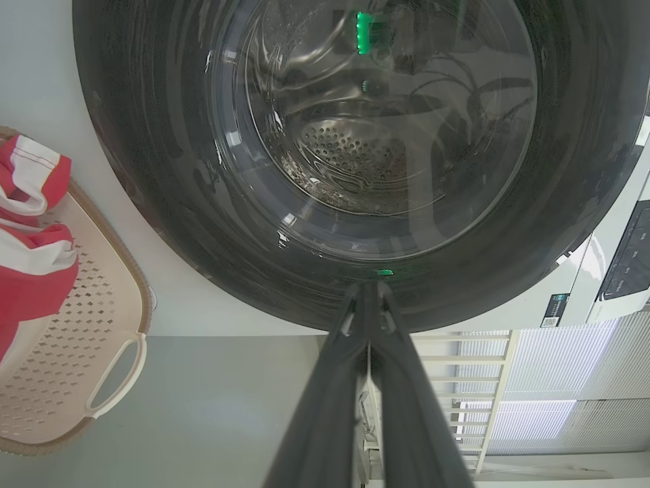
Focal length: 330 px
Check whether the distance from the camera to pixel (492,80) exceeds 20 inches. No
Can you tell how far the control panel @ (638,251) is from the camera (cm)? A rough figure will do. Roughly 35 centimeters from the viewpoint.
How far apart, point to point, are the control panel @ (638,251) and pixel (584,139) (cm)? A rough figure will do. Around 20 centimeters.
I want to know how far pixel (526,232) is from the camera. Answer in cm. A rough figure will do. Somewhere near 32 centimeters.
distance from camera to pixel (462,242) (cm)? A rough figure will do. Depth: 35 centimeters.
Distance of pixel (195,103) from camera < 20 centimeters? No
